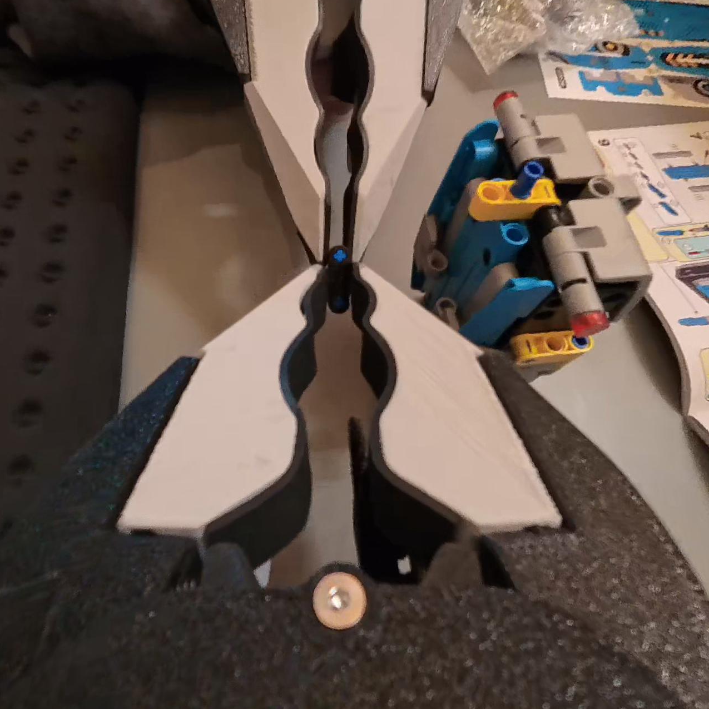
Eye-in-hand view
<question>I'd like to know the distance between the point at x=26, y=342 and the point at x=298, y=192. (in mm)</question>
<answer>133 millimetres</answer>
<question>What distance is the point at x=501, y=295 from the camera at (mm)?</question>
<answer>118 millimetres</answer>
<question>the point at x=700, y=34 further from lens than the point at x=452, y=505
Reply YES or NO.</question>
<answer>YES</answer>
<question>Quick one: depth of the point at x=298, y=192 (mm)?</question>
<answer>147 millimetres</answer>
